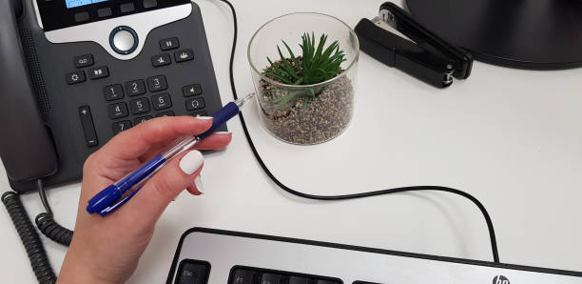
The real-world width of the glass plant pot near <303, 99> is close to 11 centimetres.
Measured end to end, the blue plastic pen near <155, 164> is approximately 14 centimetres.
The blue plastic pen near <155, 164> appears at a camera distance of 48 centimetres.
